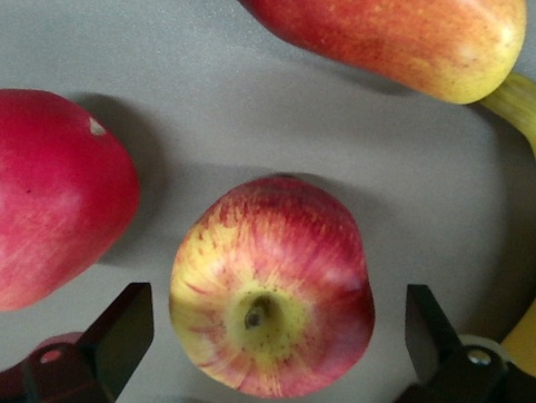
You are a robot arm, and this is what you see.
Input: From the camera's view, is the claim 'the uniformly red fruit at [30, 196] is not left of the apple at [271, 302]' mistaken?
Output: Yes
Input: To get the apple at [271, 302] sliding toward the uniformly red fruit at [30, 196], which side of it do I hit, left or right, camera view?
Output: Right
